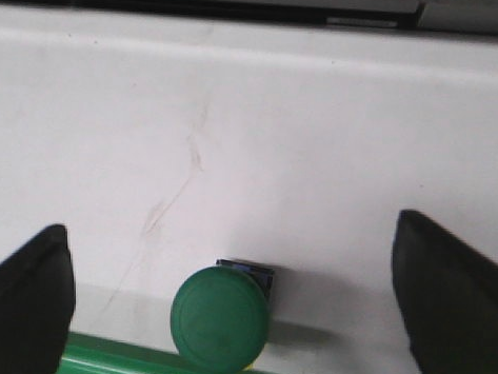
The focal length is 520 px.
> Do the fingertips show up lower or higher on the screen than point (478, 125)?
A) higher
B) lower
B
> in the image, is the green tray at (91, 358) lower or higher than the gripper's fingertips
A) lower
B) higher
A
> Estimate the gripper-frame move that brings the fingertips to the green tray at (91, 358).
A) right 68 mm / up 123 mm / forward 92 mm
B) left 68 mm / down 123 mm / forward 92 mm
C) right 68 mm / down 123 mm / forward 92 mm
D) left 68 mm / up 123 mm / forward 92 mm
B
